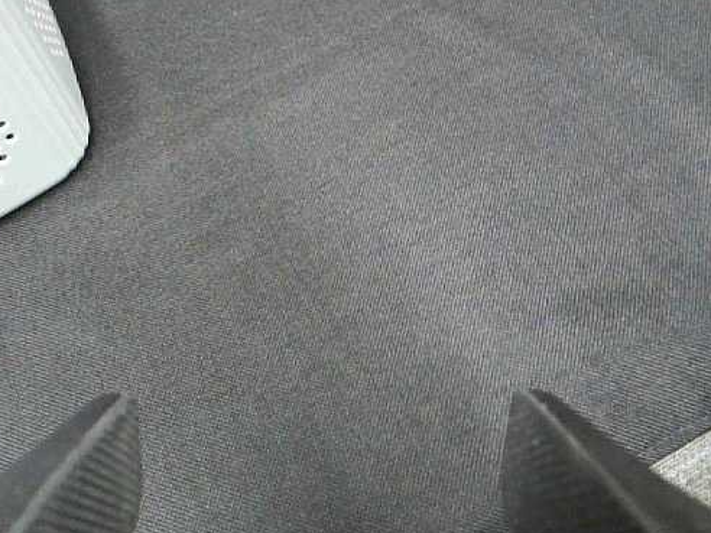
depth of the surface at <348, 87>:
433 mm
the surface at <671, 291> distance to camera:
365 mm
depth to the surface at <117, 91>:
445 mm
